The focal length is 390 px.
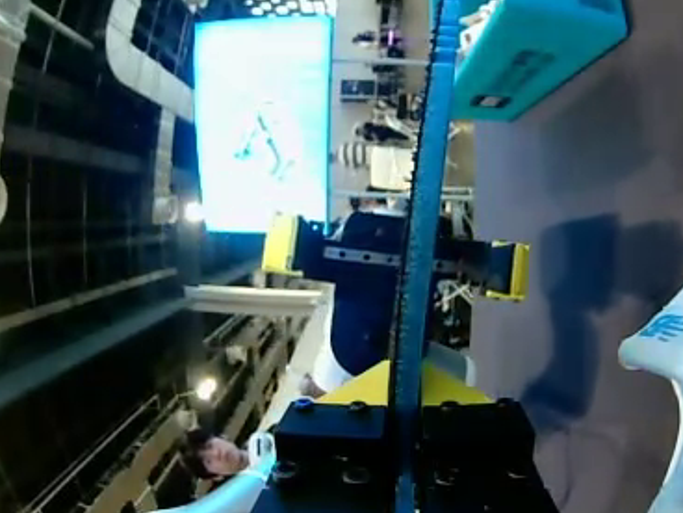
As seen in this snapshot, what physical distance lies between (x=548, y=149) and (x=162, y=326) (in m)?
6.636

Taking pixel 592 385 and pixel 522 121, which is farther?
pixel 522 121

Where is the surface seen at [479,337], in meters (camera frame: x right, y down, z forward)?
(0.301, 0.185, 0.819)

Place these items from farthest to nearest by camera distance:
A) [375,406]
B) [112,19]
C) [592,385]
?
[112,19]
[592,385]
[375,406]

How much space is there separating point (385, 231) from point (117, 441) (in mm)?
6476

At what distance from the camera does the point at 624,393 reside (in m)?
0.298

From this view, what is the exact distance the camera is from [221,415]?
7.457m

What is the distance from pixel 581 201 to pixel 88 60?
19.639 ft

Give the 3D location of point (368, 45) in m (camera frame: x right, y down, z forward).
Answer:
(0.362, -3.591, 5.998)

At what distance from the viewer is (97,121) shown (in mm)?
4561

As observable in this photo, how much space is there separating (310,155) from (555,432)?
4.911 feet

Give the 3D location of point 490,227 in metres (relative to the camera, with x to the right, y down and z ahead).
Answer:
(0.297, -0.055, 0.739)

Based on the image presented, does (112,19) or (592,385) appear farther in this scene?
(112,19)

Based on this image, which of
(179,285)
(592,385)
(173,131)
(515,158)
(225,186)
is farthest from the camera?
(179,285)

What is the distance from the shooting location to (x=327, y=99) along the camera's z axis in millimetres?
1574

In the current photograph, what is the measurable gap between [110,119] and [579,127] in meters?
6.053

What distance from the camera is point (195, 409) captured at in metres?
6.739

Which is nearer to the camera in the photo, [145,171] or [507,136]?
[507,136]

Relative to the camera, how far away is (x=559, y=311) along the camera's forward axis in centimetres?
45.5

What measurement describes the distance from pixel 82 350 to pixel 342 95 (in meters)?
5.647

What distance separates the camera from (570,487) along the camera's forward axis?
0.374 m

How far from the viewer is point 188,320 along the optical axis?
22.076 feet

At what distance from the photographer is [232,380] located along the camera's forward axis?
7884 millimetres
